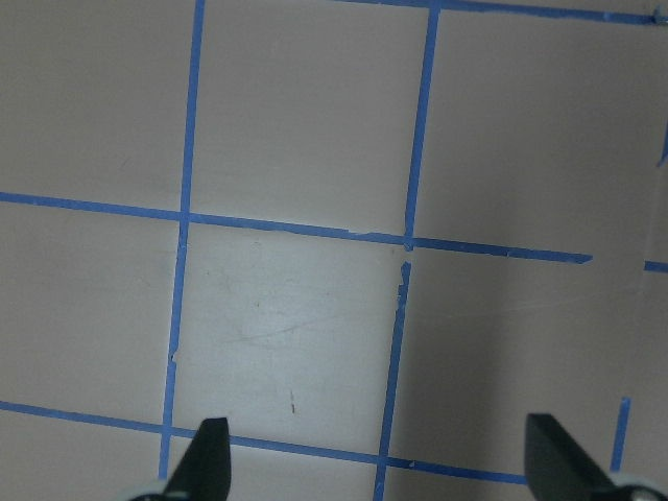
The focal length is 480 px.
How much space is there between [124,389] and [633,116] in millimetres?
600

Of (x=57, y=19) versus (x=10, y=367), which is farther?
(x=10, y=367)

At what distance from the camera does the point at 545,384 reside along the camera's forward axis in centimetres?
49.9

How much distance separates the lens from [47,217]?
52.6 centimetres

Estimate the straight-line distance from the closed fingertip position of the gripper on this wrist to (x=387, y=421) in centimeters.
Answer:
37.8

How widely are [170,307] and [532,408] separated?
1.303 ft

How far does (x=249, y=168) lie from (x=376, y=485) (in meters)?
0.365

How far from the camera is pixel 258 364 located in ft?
1.710

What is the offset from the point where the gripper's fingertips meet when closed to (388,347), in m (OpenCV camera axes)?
(0.042, 0.042, 0.349)

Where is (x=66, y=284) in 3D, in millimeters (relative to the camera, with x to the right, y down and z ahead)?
(-297, 35, 530)

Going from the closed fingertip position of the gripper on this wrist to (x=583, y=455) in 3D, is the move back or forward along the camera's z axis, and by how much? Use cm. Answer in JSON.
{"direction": "back", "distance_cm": 4.1}

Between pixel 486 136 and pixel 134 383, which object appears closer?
pixel 486 136

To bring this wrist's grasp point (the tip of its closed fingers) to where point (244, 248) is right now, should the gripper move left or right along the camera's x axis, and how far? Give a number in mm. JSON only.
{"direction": "left", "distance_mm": 110}

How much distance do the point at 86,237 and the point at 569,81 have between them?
0.525 m

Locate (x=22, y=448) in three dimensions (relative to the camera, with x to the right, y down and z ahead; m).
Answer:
(-0.359, 0.224, 0.549)

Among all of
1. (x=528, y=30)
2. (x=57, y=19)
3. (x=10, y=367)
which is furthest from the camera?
(x=10, y=367)

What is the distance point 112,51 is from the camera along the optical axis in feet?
1.662

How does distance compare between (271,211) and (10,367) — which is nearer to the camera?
(271,211)

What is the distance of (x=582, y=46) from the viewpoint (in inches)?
18.54

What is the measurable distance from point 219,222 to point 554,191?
34.4 cm

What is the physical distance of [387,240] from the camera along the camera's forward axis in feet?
1.641

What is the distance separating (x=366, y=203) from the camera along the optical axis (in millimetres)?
499

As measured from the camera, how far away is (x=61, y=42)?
1.672 feet

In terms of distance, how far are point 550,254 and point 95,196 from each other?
1.575 ft

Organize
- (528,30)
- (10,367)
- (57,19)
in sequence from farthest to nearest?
(10,367) → (57,19) → (528,30)

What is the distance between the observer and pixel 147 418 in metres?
0.535

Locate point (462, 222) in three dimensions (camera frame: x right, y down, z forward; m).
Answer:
(0.128, -0.030, 0.493)
